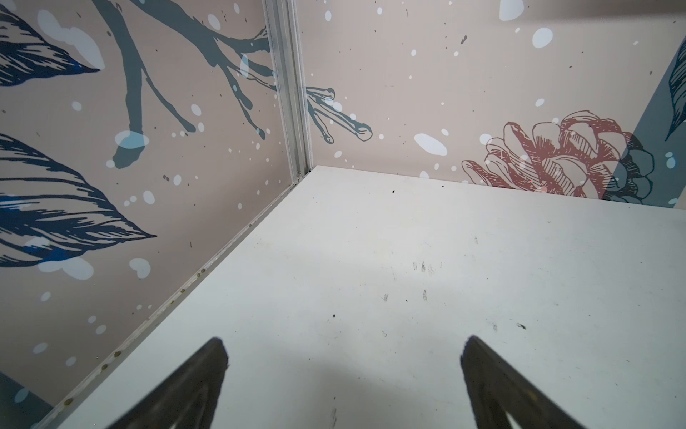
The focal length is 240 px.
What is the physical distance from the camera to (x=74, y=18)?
20.2 centimetres

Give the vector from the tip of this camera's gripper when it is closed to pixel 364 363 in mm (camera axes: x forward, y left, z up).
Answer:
(104, -19, -67)

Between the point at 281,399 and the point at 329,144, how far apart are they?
43.4 centimetres

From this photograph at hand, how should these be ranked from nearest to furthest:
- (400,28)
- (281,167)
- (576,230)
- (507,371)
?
(507,371) → (576,230) → (400,28) → (281,167)

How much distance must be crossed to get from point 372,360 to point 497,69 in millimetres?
423

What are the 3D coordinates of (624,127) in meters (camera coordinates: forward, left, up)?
(0.355, -0.418, 0.113)

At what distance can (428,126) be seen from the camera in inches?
17.38

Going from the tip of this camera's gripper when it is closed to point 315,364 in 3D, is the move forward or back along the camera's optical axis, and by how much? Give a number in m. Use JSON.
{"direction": "forward", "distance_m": 0.105}

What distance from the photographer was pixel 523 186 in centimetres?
43.2

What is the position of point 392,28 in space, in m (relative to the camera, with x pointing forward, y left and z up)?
(0.391, -0.083, 0.275)

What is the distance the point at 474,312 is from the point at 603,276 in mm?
156

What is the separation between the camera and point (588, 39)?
1.070 ft

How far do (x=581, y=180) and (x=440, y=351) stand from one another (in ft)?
1.325

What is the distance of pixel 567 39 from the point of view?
1.092 ft

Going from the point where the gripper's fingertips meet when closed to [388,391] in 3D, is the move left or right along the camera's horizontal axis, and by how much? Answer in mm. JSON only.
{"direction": "right", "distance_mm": 36}

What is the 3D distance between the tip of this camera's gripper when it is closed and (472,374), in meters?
0.048

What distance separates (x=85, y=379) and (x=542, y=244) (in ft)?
1.705

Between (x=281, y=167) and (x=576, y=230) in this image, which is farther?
(x=281, y=167)

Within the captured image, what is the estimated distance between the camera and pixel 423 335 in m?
0.214

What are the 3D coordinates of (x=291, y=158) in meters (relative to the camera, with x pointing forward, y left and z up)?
(0.528, 0.111, 0.104)

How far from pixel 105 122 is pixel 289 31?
1.021 ft

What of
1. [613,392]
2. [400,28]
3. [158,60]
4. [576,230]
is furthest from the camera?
[400,28]

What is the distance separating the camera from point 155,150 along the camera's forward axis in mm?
276

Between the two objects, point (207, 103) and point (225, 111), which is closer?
point (207, 103)

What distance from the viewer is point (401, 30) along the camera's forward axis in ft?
1.277

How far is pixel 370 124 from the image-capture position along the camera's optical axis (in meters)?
0.476

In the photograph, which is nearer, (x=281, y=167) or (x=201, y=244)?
(x=201, y=244)
